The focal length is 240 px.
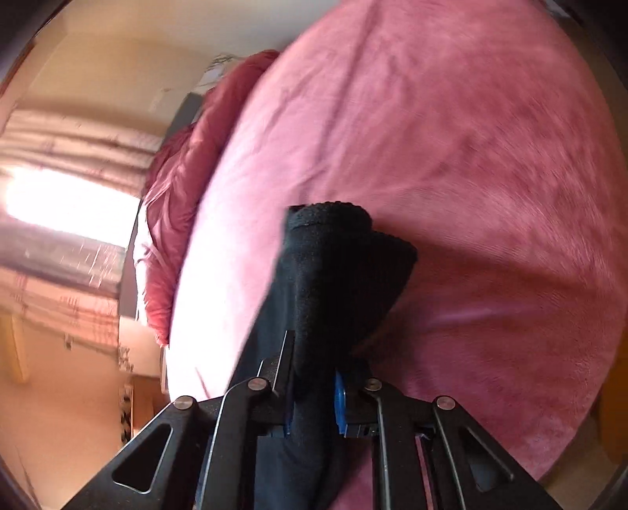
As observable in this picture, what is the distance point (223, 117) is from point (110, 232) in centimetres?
131.9

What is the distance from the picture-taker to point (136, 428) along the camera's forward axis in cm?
119.8

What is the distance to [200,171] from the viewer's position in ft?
3.00

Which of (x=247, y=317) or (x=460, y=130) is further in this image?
(x=247, y=317)

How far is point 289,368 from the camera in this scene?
0.09 m

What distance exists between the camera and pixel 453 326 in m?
0.11

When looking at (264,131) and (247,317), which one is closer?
(247,317)

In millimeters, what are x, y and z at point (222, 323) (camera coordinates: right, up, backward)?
(-149, -81, -383)

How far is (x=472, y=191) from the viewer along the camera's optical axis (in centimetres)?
11.0

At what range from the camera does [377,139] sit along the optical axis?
18.0cm

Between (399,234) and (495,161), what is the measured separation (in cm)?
8.0

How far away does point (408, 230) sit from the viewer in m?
0.14

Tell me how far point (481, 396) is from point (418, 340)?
1.92 inches

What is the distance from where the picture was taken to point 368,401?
72mm

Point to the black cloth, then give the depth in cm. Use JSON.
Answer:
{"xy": [337, 274], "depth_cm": 11.5}

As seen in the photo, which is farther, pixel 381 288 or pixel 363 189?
pixel 363 189

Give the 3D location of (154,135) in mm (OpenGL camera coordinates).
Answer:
(-1182, 1047, -1327)

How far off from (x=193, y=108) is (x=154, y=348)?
6.514ft
